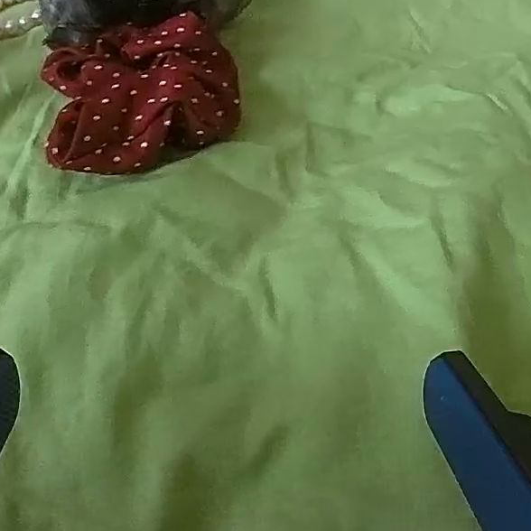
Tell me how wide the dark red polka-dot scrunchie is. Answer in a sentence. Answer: The real-world width of the dark red polka-dot scrunchie is close to 7.1 centimeters.
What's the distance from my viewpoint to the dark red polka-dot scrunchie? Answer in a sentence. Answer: The dark red polka-dot scrunchie sits 19.5 centimeters from the camera.
